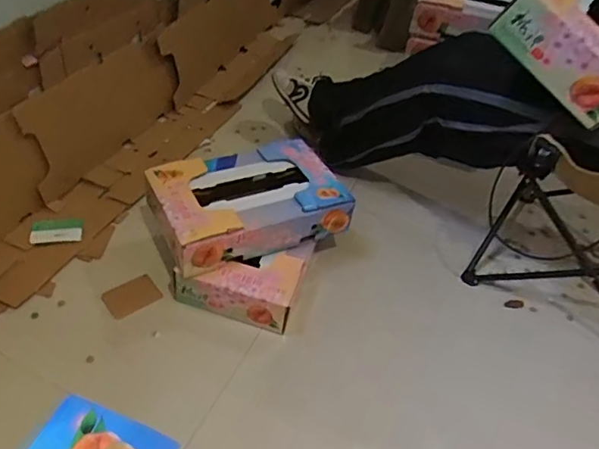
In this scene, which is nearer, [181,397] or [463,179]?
[181,397]

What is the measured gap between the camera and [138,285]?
1154 mm

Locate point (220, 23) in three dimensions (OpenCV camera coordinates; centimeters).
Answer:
(-27.8, -71.0, 185.3)

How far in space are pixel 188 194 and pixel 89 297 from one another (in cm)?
31.3

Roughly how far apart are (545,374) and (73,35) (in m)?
1.333

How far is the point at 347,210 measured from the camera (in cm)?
118.4

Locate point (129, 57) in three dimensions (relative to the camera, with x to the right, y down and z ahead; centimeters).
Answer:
(-45.1, -44.5, 138.0)

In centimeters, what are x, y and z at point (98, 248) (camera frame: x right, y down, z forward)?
(-46.7, 5.6, 120.1)

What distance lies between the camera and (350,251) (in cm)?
132.4

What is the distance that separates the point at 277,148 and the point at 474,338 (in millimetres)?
634

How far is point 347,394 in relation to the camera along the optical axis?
1.134 m

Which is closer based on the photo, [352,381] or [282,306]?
[282,306]

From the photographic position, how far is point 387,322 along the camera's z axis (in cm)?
125.0

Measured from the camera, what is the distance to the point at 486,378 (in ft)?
3.983

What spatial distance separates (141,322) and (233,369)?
0.700 feet

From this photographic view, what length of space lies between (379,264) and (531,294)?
0.377 meters

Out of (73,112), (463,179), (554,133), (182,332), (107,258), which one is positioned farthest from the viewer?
(463,179)

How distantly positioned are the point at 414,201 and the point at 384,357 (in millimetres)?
470

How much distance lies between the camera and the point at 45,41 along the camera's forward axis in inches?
45.40

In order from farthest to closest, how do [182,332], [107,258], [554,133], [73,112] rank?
[73,112] > [107,258] > [182,332] > [554,133]

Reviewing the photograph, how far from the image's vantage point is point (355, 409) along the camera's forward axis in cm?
112.2

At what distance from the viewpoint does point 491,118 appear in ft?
3.736
